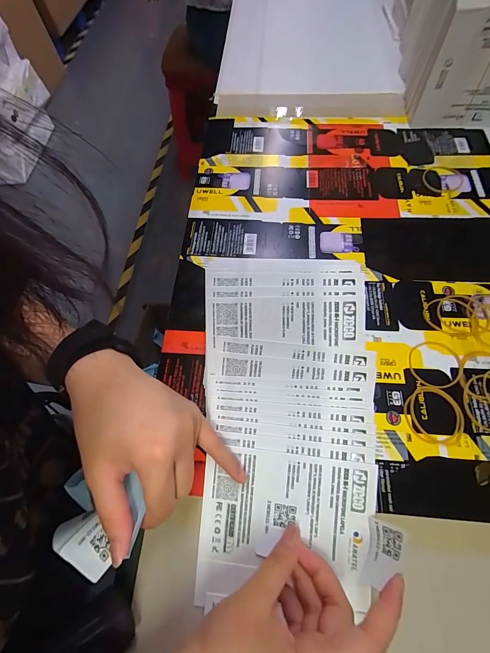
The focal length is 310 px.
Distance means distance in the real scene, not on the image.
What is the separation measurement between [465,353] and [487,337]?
0.098 ft

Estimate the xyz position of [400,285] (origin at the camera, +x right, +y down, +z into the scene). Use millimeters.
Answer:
(164, -44, 324)

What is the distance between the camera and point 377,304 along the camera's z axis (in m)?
0.314

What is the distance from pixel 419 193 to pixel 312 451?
1.121 feet

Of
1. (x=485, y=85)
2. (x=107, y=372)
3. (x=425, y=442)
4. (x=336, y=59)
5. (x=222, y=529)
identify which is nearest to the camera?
(x=107, y=372)

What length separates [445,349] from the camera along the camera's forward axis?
0.288m

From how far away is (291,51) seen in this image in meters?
1.004

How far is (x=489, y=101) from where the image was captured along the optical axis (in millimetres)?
398

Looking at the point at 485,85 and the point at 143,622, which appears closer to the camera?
the point at 143,622

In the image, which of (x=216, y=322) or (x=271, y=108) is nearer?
(x=216, y=322)

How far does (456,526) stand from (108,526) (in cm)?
24.4

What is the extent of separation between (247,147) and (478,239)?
1.033 ft

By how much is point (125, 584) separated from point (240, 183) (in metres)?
0.424

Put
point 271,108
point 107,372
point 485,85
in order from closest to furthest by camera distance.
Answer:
point 107,372 < point 485,85 < point 271,108

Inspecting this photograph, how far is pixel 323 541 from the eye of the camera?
21.5 cm

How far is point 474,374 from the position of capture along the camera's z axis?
0.276 m

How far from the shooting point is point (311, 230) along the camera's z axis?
14.40 inches

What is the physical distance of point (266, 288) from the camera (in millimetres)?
237

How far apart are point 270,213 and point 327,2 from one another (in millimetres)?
838

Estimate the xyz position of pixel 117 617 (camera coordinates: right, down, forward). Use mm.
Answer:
(-82, 187, 194)

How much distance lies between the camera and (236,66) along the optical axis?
1.129m

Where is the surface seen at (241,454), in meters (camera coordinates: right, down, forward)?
(-0.003, 0.095, 0.226)

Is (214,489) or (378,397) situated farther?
(378,397)
